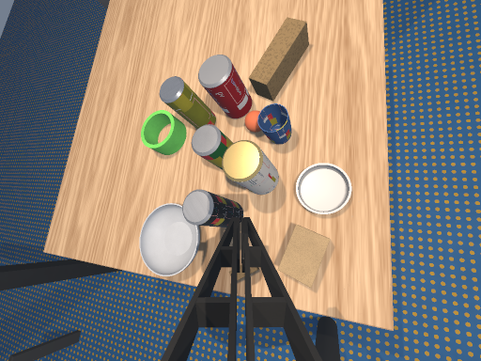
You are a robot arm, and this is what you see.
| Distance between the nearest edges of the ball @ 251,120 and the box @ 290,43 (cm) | 4.0 cm |
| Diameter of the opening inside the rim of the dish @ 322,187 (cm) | 8.2 cm |
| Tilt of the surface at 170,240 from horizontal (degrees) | 0° |
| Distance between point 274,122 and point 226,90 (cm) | 11.3 cm |
